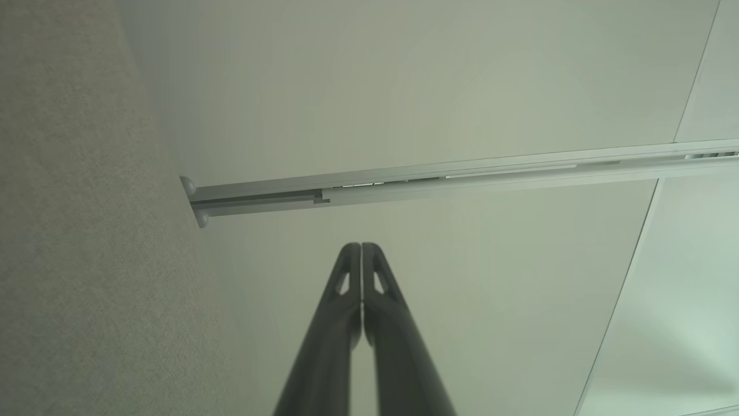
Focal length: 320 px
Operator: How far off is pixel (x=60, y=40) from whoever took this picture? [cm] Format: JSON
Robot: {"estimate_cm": 19.1}
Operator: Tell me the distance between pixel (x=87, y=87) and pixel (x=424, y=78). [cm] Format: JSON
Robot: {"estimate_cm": 51.2}
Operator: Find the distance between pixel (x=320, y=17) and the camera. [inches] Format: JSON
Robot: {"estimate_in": 21.4}
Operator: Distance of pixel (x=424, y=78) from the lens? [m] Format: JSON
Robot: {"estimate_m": 0.602}
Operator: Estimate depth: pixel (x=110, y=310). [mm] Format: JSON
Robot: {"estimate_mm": 195}
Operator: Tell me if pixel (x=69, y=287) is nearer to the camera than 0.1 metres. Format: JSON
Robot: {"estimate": false}
